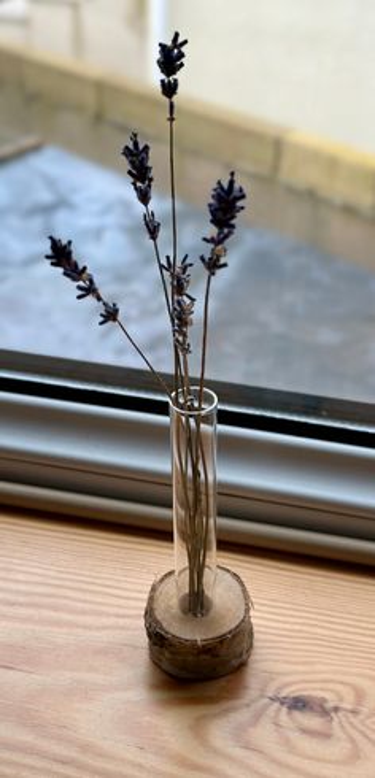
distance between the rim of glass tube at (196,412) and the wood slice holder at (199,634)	4.8 inches
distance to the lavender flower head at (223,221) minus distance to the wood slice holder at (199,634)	-3.6 inches
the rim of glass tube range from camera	26.2 inches
